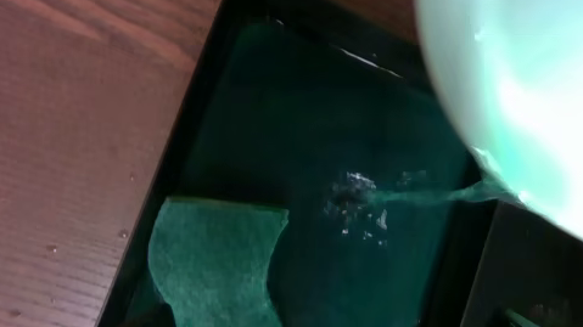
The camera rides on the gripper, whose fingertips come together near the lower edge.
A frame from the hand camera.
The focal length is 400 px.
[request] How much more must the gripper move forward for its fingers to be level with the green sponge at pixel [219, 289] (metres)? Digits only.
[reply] 0.095
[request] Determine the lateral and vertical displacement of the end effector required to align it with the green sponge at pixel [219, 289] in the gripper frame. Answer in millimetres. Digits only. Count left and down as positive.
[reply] +59, +71
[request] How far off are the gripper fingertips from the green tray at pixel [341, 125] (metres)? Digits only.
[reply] 0.175
